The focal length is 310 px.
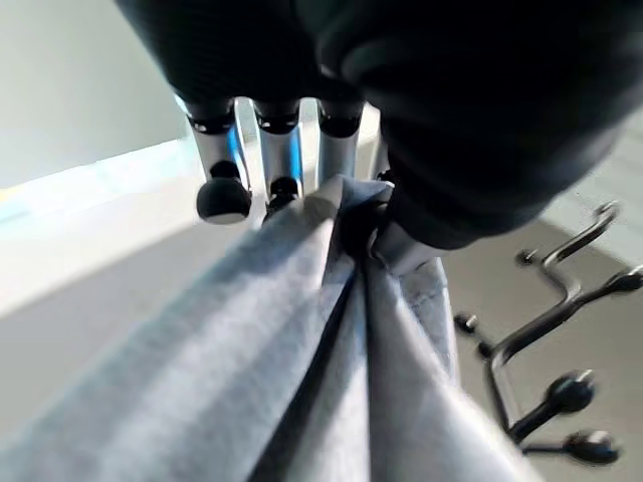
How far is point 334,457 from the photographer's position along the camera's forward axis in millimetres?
63

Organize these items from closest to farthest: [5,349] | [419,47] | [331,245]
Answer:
[419,47] < [331,245] < [5,349]

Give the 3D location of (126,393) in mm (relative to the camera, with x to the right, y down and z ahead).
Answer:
(-36, 24, 56)

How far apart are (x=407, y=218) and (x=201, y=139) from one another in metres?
0.076

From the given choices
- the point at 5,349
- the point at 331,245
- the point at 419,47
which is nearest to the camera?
the point at 419,47

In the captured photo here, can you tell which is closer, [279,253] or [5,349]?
[279,253]

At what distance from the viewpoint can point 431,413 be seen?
6.8 centimetres

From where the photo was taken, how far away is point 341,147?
0.119 meters

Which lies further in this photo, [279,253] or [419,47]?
[279,253]

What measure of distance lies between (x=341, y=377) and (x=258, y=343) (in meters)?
0.021

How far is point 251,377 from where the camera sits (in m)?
0.064

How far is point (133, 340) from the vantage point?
0.209 ft

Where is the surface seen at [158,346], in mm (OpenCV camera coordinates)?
(-33, 17, 61)

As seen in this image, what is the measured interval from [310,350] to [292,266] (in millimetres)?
22

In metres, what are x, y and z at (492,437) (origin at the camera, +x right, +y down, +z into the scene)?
(0.035, 0.038, 0.068)

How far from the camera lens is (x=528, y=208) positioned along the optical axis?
0.064 metres

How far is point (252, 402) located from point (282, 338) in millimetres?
14

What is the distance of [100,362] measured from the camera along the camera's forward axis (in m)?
0.062

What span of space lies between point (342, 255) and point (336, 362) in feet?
0.111

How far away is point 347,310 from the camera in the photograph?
86 millimetres

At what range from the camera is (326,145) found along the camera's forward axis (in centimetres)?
12.0

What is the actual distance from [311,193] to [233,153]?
0.114 feet

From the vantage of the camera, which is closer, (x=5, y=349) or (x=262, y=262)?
(x=262, y=262)
